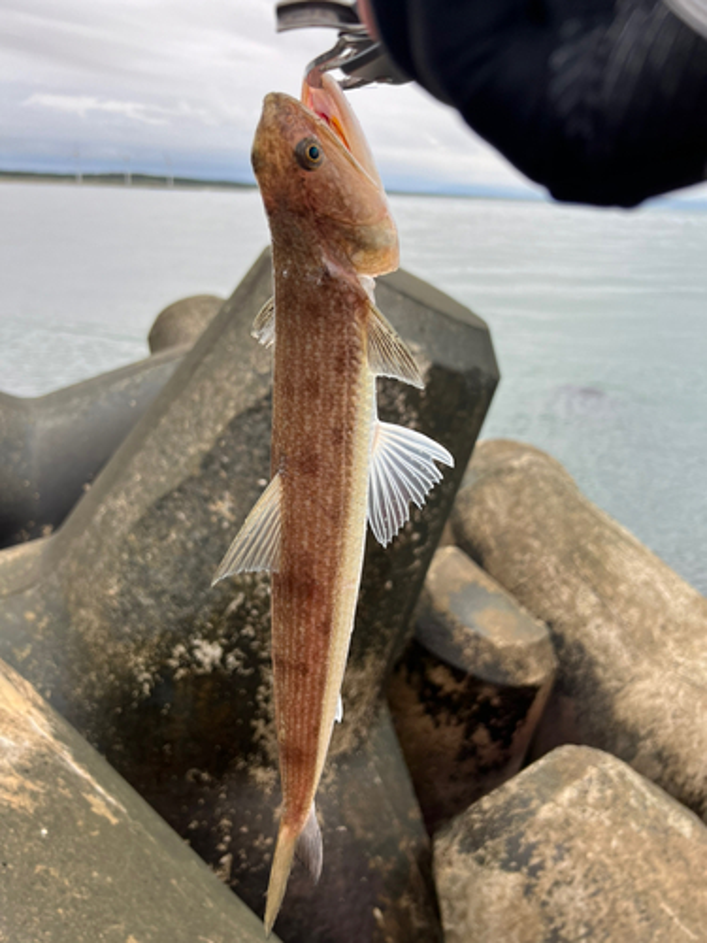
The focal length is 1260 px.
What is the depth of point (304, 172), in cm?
40.2
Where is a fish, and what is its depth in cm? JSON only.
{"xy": [319, 429], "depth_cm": 43.1}
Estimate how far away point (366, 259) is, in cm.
41.7
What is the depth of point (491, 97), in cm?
36.4
